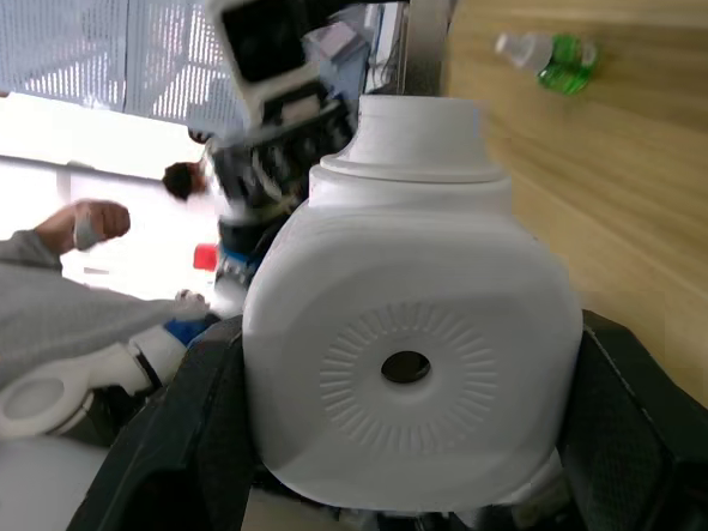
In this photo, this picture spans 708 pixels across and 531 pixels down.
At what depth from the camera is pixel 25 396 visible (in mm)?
313

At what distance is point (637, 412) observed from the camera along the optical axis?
2.42 inches

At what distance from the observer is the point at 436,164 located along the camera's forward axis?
7.4 cm

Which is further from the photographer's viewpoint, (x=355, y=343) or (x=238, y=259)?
(x=238, y=259)

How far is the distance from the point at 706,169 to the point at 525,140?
17.8 cm

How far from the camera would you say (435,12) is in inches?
3.07

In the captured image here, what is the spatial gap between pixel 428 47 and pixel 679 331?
0.282 m

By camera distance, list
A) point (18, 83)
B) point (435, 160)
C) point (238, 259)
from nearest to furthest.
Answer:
1. point (435, 160)
2. point (238, 259)
3. point (18, 83)

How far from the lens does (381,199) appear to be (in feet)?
0.244

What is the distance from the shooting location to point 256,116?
0.258 m

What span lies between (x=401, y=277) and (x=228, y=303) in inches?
13.30

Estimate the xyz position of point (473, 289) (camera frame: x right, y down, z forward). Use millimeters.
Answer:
(19, 4, 72)

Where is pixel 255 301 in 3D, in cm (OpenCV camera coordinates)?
(-1.5, 0.6, 7.4)

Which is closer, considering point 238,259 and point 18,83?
point 238,259

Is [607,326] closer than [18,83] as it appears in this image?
Yes

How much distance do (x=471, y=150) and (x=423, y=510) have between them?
0.065 meters

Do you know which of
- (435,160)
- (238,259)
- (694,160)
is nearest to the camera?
(435,160)

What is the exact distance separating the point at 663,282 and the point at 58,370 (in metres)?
0.416

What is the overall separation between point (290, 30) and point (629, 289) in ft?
0.884

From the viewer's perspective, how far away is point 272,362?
7.6cm

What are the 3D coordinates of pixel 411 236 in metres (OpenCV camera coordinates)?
(0.009, -0.004, 0.070)

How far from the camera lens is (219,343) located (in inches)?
3.16

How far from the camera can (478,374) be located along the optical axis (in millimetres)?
78
